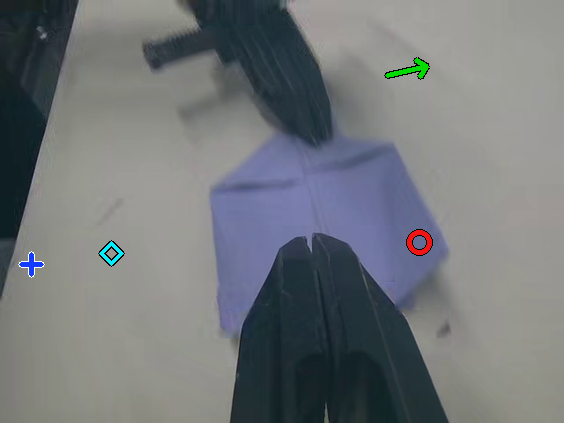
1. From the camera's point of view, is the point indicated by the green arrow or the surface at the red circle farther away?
The point indicated by the green arrow.
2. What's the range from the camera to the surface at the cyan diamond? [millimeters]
161 mm.
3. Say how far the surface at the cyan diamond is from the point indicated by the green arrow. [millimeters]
222 mm.
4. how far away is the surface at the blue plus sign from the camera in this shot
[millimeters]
158 mm.
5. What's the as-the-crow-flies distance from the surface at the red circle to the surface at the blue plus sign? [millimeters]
176 mm.
